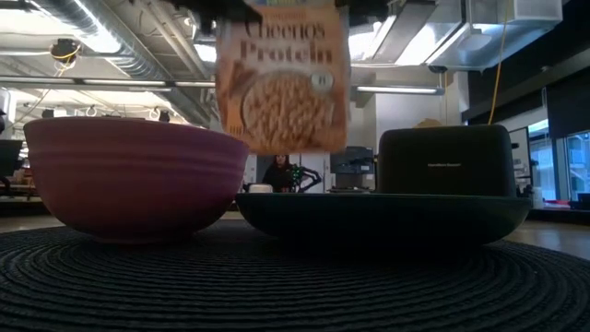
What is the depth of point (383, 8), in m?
0.57
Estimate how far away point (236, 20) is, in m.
0.53
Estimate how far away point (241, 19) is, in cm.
52.6
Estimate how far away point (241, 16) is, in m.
0.52
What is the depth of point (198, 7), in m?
0.49
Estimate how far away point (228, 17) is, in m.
0.51
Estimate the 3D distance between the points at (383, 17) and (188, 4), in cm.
36.2
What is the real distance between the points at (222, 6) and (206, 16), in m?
0.08
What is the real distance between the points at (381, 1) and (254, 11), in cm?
24.7
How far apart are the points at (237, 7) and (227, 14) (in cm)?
3.2
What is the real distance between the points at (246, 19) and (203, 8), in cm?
7.5
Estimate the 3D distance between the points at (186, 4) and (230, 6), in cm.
7.1
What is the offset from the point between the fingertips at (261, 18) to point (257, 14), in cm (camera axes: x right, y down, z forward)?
-0.5, -0.3, -1.0
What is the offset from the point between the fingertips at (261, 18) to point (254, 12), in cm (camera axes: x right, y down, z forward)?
-1.0, -0.5, -1.4
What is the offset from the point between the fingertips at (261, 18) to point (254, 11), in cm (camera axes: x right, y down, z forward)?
-1.0, -0.6, -1.4
